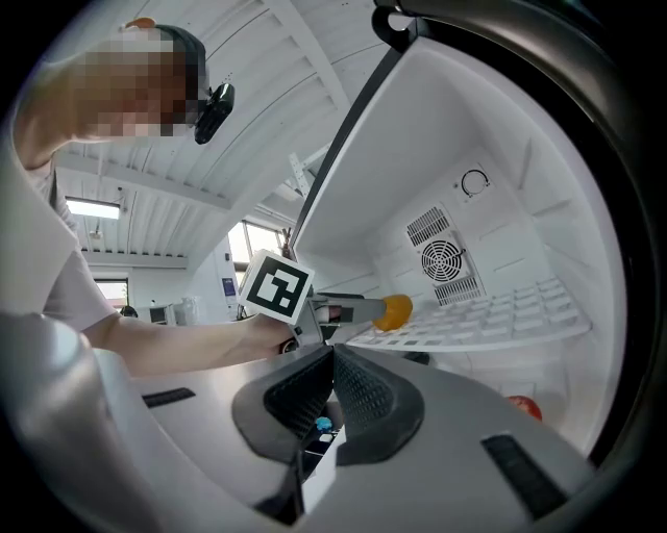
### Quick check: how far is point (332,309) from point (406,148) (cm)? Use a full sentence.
Measured in 3D, the distance from point (332,309) to point (406,148) is 22.3 cm.

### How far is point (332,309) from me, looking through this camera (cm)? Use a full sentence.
From the viewpoint of this photo, point (332,309) is 19.7 cm away.

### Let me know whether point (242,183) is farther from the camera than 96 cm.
Yes

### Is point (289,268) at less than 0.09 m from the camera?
No

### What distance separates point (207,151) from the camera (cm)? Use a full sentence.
In this image, the depth of point (207,151) is roughly 113.5 cm.

